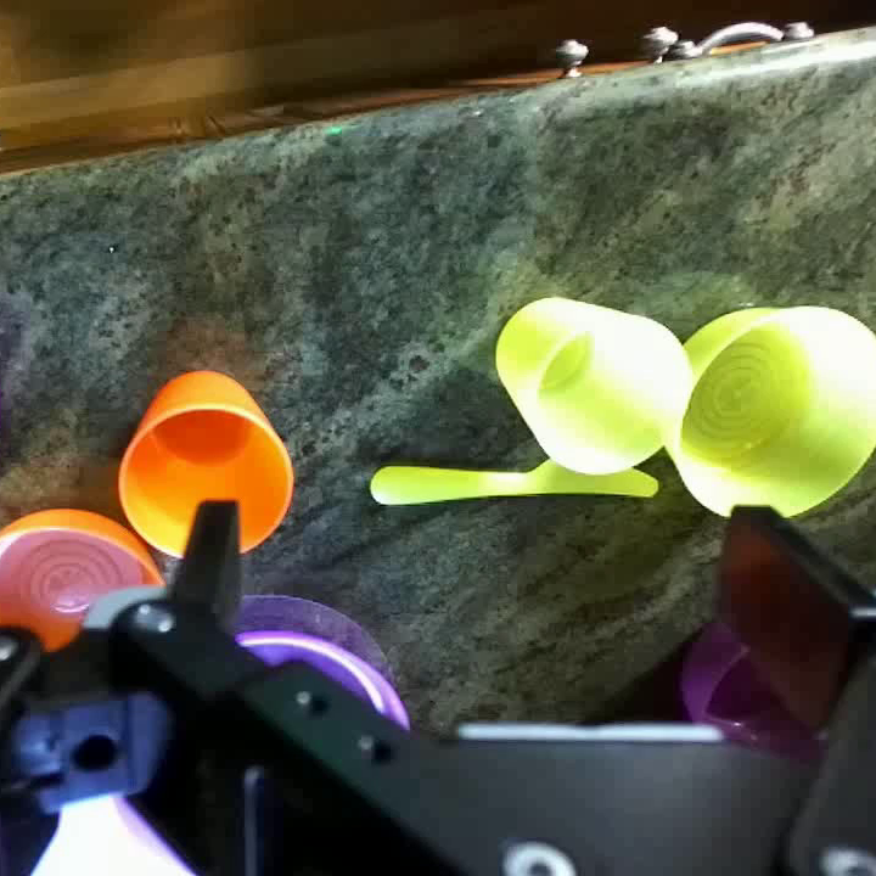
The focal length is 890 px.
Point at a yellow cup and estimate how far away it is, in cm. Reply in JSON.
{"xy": [591, 360], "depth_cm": 47.8}
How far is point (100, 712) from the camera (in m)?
0.112
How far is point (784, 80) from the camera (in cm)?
45.4
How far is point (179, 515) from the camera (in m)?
0.439
